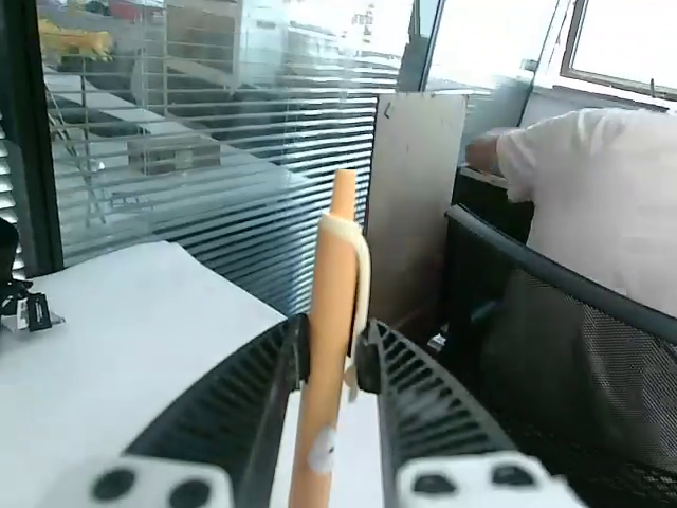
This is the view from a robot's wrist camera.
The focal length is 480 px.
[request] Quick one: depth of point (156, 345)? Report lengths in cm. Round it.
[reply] I'd estimate 56 cm.
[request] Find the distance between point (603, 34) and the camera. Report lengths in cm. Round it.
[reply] Its depth is about 167 cm.
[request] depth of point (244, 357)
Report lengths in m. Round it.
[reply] It's about 0.11 m away.
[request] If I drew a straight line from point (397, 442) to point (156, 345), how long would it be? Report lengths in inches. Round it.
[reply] Estimated: 21 in.
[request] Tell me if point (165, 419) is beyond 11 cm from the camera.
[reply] Nope.
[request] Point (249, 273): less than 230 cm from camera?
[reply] Yep.
